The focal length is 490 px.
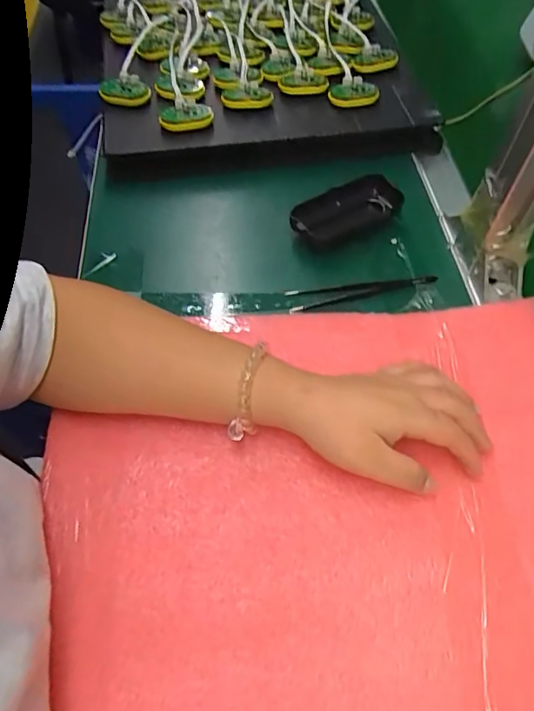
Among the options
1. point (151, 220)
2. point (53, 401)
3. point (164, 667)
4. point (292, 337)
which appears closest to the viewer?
point (164, 667)

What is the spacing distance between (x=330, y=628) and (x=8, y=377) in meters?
0.24

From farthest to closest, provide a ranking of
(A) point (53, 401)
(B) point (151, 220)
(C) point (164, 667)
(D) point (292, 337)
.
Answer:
(B) point (151, 220) > (D) point (292, 337) > (A) point (53, 401) > (C) point (164, 667)

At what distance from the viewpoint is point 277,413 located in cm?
32.3

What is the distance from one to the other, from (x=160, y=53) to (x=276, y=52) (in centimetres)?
13.6

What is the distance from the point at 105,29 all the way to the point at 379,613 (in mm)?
704

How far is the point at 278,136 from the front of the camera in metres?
0.52

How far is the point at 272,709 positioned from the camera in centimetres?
26.6

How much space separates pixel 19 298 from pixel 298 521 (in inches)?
8.94

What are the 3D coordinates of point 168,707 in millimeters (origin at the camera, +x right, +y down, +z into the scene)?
(-53, 190, 266)

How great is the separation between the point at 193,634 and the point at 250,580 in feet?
0.14

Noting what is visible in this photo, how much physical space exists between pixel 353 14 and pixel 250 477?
2.069ft

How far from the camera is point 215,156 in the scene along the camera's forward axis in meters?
0.52

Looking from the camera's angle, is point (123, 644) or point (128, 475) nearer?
point (123, 644)

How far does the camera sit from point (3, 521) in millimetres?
265

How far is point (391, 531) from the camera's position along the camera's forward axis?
32.0cm

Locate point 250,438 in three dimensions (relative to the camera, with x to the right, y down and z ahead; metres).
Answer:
(-0.011, 0.059, 0.351)

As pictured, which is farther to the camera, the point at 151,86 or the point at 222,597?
the point at 151,86

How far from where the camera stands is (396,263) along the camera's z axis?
18.21 inches

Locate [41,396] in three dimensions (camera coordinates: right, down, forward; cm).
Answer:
(-15.8, 2.9, 34.5)

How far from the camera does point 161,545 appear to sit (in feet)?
1.02

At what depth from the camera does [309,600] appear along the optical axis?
29.6 cm

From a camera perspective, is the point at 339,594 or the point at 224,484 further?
the point at 224,484
